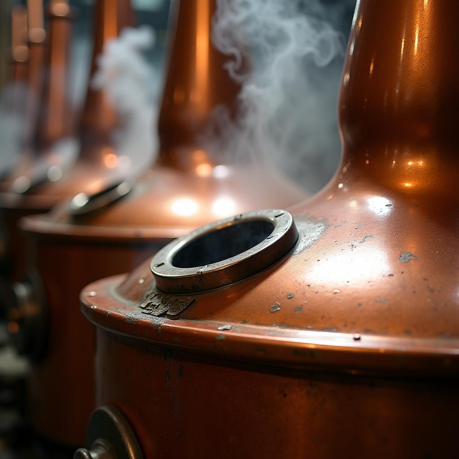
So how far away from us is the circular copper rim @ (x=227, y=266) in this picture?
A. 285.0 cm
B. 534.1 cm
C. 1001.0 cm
A
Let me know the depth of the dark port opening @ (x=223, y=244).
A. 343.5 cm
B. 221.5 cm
A
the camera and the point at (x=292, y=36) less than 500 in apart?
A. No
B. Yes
B
